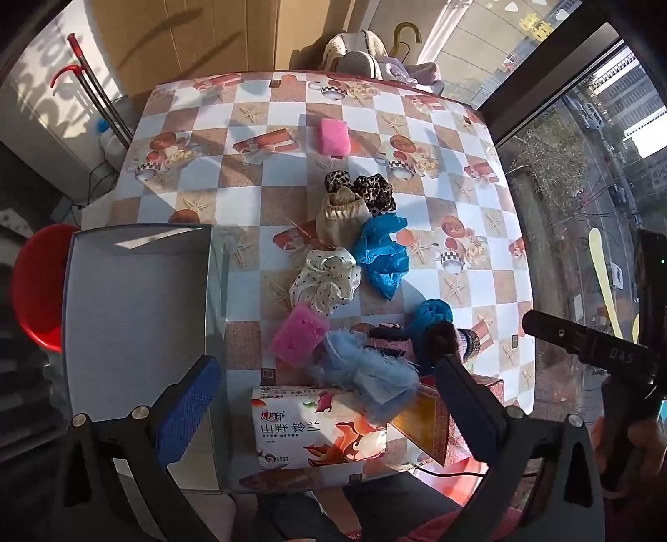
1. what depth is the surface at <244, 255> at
32.4 centimeters, roughly.
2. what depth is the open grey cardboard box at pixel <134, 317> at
27.8 centimeters, roughly.
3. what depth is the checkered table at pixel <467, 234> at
39.6 centimeters, roughly.
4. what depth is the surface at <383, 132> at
39.8 centimeters, roughly.
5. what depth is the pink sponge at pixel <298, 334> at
28.8 centimeters, roughly.
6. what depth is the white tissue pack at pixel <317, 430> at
24.4 centimeters, roughly.
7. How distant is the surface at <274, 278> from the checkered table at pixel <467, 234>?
Roughly 33.1 centimeters in a straight line.
